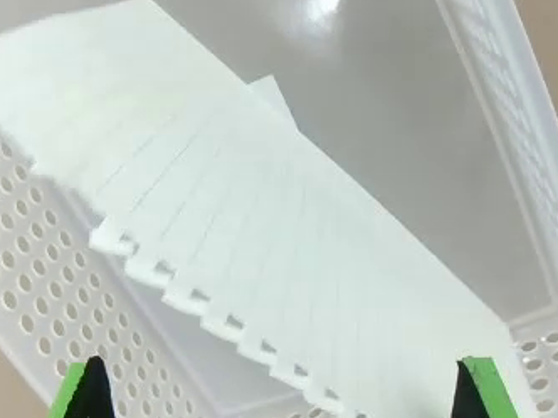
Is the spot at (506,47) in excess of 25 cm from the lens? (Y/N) N
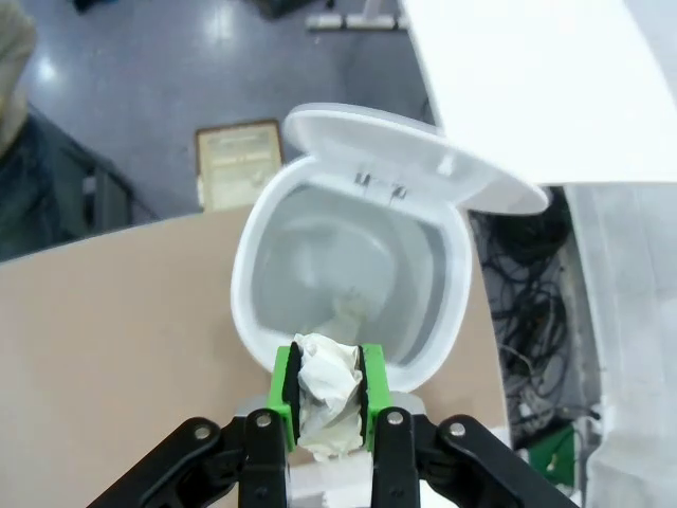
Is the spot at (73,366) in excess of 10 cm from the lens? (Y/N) Y
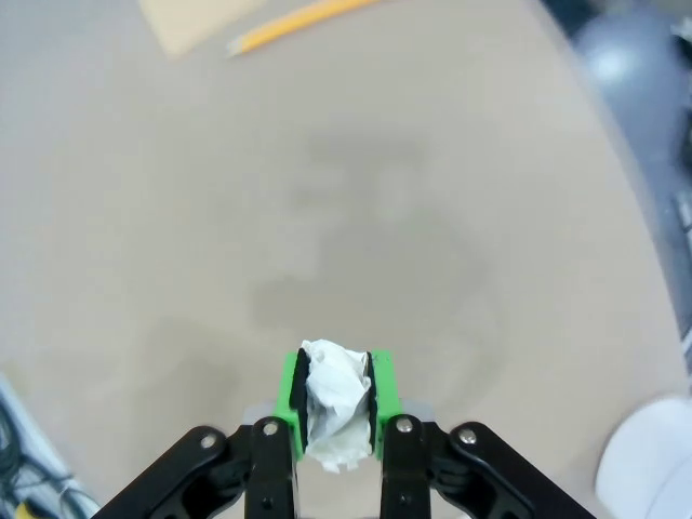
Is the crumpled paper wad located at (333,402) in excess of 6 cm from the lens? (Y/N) Y
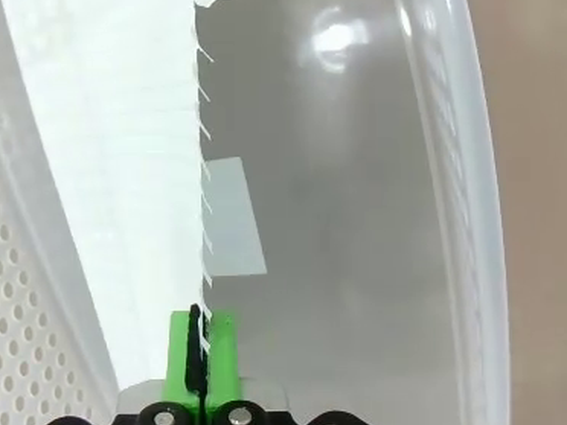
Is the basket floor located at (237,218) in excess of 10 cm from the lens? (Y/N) Y
